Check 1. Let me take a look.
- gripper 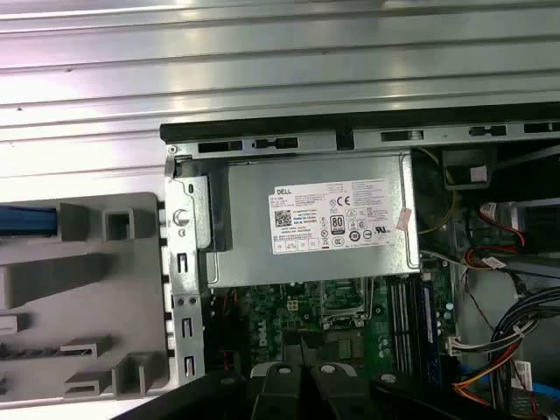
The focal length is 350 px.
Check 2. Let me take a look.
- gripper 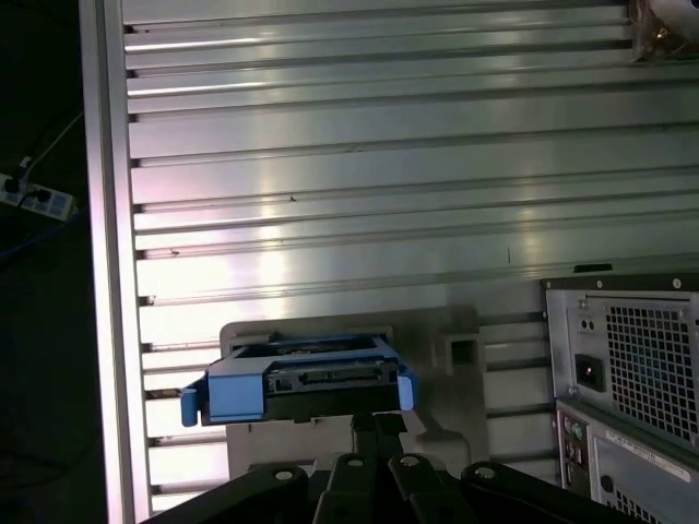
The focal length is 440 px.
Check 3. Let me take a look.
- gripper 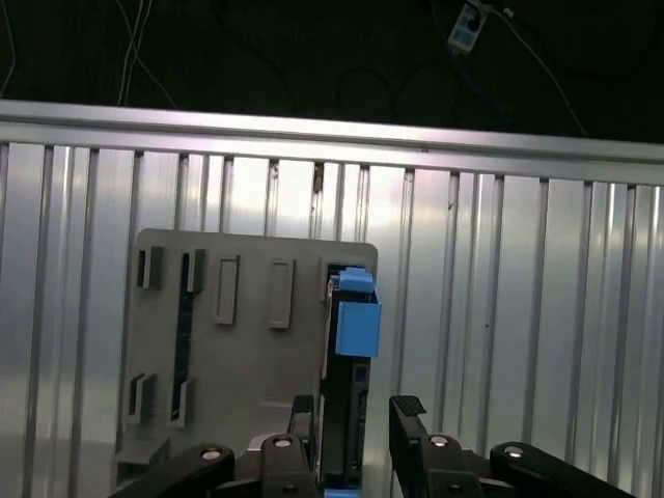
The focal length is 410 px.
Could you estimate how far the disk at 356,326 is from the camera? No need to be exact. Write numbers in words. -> twenty centimetres
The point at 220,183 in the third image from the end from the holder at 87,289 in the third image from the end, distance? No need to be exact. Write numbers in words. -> twenty-four centimetres
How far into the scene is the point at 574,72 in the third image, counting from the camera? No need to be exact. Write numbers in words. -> one hundred eighteen centimetres
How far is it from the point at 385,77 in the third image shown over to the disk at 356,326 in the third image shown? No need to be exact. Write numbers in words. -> one hundred thirteen centimetres
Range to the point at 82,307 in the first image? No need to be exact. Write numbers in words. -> thirty-six centimetres
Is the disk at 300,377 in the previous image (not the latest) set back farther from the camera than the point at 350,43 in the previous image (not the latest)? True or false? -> false
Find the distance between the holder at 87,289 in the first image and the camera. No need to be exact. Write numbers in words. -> thirty-six centimetres
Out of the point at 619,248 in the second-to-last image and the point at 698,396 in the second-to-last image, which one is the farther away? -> the point at 619,248 in the second-to-last image
